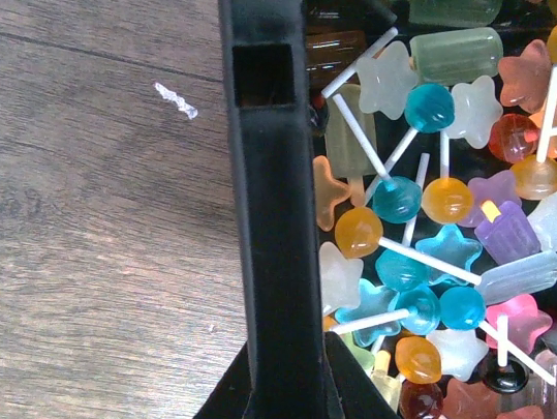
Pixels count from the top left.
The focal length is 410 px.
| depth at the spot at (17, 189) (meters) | 0.123 |
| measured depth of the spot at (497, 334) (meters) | 0.122 |
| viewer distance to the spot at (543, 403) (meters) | 0.126 |
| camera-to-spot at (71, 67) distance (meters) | 0.119 |
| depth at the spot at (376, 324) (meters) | 0.118 |
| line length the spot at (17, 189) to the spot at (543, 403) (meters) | 0.178 |
